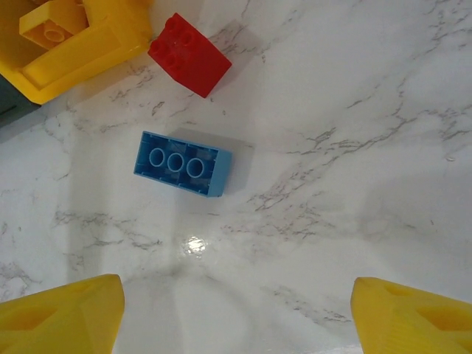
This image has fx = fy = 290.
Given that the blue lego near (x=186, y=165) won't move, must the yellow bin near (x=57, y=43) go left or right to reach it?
right
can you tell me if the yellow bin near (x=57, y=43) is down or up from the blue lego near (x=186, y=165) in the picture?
up
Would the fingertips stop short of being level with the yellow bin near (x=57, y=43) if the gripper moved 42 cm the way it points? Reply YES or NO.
NO
